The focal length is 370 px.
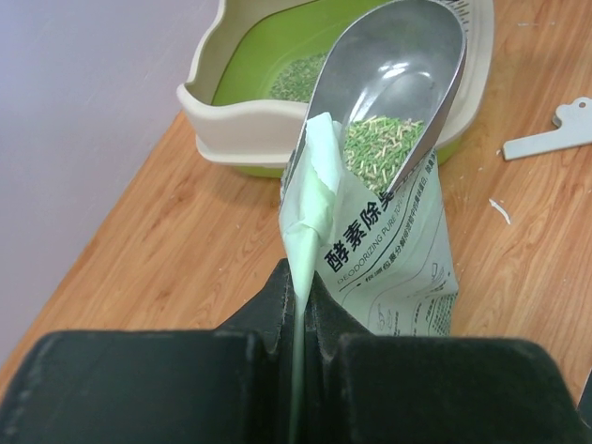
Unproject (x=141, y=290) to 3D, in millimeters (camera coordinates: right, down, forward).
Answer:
(-232, 103, 550)

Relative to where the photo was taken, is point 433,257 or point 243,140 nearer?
point 433,257

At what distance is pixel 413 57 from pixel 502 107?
272 millimetres

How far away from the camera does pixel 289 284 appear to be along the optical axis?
0.115 m

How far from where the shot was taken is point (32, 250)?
59.9 cm

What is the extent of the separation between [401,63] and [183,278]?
41.7 cm

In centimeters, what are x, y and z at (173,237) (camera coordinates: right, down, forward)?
(-19.0, 2.5, 56.8)

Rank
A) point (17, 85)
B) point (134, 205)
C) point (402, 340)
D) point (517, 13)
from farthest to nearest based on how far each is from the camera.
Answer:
1. point (134, 205)
2. point (17, 85)
3. point (517, 13)
4. point (402, 340)

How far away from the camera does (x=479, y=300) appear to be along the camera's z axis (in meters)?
0.341

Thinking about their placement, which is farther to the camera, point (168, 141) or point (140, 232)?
point (168, 141)

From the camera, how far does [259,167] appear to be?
18.91 inches

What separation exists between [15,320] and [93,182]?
10.39 inches

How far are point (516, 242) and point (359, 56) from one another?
0.249 m

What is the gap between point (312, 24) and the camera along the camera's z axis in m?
0.562

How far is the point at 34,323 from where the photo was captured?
2.067 ft

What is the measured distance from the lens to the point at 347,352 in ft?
0.110

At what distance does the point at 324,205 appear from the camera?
0.121 m

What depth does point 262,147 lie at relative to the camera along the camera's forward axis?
421 mm

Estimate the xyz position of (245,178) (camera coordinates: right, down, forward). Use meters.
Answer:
(-0.076, -0.065, 0.554)

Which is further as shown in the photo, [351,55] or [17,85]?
[17,85]

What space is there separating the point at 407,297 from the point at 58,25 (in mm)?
610

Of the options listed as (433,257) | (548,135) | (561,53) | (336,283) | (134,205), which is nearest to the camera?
(336,283)

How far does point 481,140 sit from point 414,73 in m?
0.247
